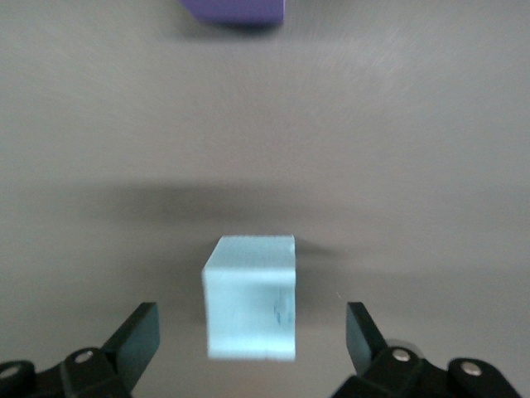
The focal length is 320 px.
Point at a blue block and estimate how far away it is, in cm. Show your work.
Position in the image: (251, 298)
Edge pixels: (204, 298), (295, 298)
Size in the image = 295 - 204 = 91 px
True size ≈ 4.4 cm
Distance from the camera = focal length × true size / size in the image = 320 × 4.4 / 91 = 15.5 cm
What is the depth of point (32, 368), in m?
0.100
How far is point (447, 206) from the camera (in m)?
0.223
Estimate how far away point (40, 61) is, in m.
0.218
